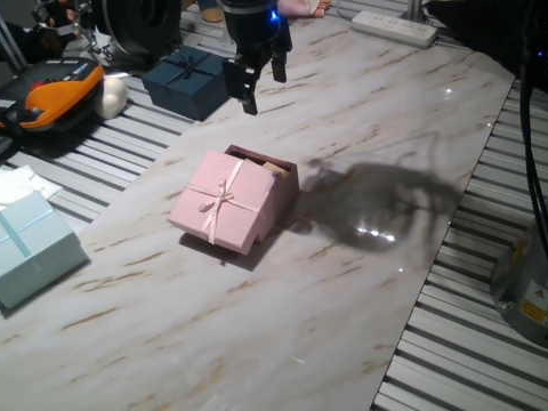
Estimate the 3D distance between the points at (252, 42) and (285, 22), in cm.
9.8
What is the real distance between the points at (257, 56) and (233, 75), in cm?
4.8
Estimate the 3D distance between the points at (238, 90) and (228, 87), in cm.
1.6
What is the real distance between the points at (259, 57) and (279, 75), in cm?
10.1
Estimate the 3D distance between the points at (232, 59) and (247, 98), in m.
0.068
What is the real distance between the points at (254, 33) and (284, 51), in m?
0.122
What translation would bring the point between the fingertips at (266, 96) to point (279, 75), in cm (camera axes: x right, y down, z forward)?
1.8, -3.7, 1.7
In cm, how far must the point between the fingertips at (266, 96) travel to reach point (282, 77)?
4.5
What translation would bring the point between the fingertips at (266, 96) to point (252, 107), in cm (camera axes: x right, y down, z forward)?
-1.6, 2.6, -4.1
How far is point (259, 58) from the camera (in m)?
0.755
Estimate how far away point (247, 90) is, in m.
0.768
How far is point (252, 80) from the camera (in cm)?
76.3
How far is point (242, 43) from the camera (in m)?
0.730
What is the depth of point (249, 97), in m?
0.781
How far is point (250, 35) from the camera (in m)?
0.718
